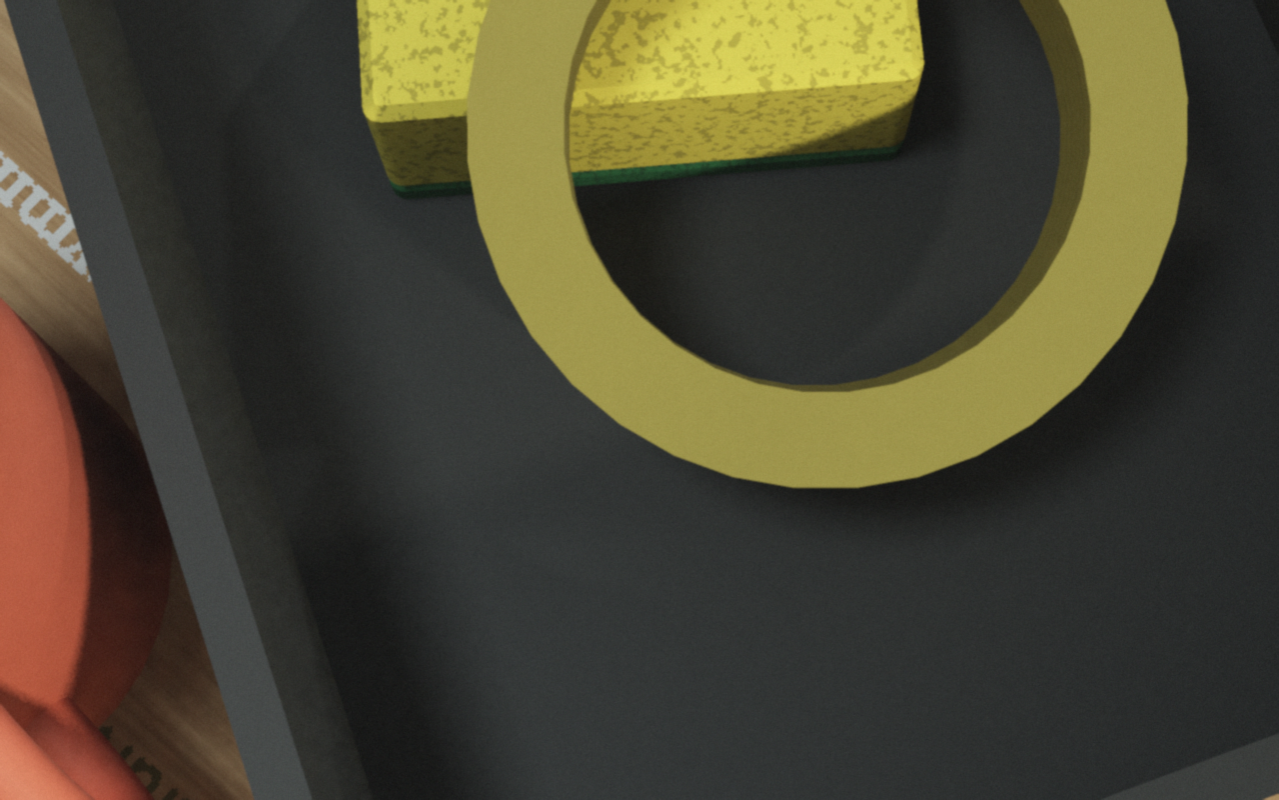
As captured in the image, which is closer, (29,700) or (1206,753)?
(29,700)

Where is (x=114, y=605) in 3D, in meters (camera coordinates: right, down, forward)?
(-0.080, 0.031, 0.344)

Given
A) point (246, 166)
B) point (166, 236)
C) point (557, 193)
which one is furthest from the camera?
point (246, 166)

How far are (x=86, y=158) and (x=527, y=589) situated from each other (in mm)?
104

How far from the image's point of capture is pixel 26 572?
30.1 centimetres

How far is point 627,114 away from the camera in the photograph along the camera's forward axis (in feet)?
1.167

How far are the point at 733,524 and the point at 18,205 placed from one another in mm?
135

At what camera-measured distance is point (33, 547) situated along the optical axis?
0.301 metres

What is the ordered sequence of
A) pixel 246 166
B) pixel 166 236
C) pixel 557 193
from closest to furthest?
pixel 557 193, pixel 166 236, pixel 246 166

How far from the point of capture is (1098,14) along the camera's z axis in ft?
1.068

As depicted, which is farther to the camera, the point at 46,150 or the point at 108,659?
the point at 46,150

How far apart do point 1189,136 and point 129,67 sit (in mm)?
181

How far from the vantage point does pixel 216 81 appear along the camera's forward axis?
0.393m

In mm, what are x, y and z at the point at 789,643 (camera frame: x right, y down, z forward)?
(24, 39, 367)

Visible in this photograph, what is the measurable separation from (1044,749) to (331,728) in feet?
0.372

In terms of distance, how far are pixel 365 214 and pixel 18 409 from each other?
0.106 m

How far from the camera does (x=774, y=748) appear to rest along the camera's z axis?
36.3 centimetres

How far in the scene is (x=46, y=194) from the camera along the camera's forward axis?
15.42 inches

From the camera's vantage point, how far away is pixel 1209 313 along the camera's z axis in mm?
379

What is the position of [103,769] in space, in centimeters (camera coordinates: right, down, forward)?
(-8.0, 5.5, 33.9)

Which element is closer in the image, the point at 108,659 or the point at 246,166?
the point at 108,659

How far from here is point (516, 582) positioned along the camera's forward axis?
1.216ft
